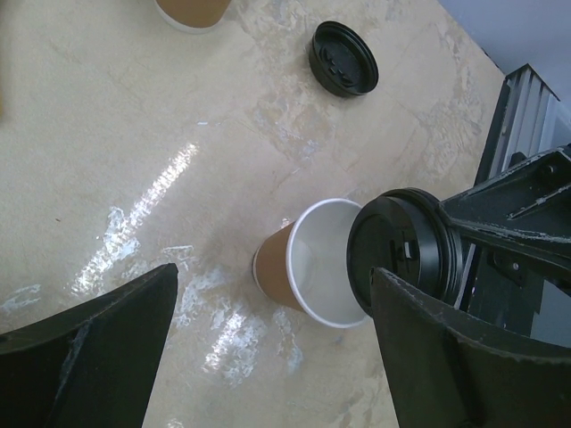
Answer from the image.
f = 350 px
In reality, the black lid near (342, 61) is 8.7 cm wide.
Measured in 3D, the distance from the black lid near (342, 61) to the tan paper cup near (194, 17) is 17.3 cm.
